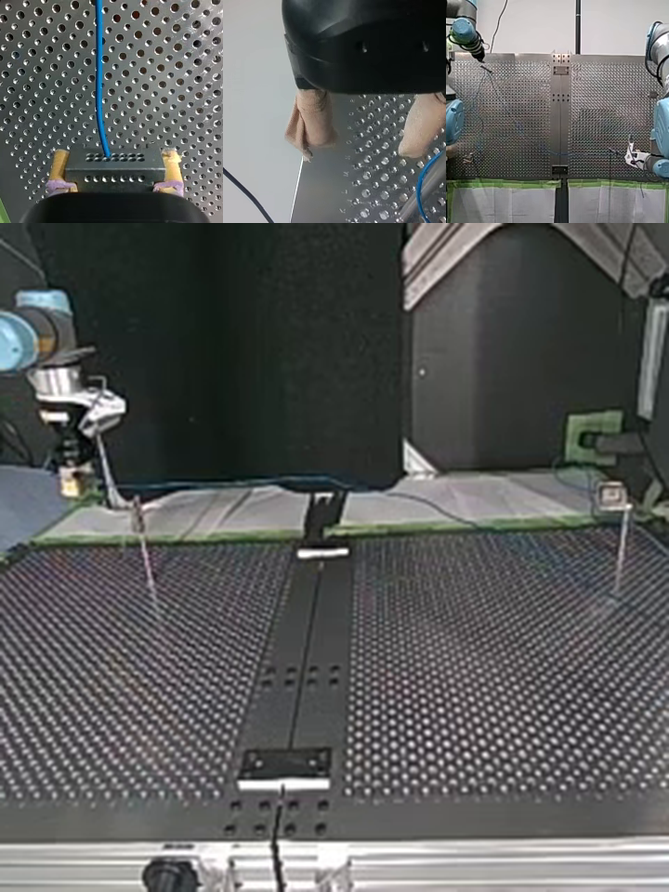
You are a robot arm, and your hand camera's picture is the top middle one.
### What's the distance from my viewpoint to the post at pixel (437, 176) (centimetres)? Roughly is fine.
Approx. 19 cm

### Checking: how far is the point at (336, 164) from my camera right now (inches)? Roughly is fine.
Approx. 12 in

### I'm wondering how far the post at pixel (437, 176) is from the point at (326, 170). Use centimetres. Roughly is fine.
Approx. 15 cm

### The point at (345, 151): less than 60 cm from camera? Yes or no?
Yes

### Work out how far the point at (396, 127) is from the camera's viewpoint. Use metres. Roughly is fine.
Approx. 0.34 m

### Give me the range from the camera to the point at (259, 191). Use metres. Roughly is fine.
Approx. 0.30 m

